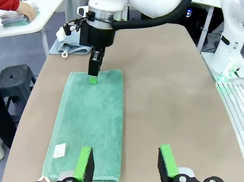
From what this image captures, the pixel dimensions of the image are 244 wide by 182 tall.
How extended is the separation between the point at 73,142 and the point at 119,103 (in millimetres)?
170

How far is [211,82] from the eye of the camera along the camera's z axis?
0.615 m

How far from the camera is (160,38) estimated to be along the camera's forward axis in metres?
0.803

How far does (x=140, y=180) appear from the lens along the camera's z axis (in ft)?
1.227

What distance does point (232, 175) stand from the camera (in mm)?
376

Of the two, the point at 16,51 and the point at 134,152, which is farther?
the point at 16,51

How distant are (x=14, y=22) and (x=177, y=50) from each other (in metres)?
0.867

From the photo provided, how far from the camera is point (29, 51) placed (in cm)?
230.5

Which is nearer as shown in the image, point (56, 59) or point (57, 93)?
point (57, 93)

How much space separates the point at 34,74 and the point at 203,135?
6.404 feet

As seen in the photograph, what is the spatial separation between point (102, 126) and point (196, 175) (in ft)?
0.850

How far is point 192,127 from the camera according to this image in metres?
0.479

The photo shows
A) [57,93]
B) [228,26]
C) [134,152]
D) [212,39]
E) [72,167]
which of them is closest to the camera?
[72,167]

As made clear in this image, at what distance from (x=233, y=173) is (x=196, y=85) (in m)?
0.311

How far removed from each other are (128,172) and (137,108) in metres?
0.184

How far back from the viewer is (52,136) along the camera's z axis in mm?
442

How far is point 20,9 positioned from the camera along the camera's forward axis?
796 millimetres

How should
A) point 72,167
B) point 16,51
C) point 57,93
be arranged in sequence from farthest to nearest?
point 16,51 > point 57,93 > point 72,167

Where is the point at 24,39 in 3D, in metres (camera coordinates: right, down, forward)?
(-1.471, -0.797, 2.555)

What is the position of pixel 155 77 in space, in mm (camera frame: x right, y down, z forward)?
(107, -43, 612)

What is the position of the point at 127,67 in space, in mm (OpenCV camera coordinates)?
(18, -78, 642)

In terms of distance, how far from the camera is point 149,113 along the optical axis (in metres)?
0.509

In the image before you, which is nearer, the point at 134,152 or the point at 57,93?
the point at 134,152
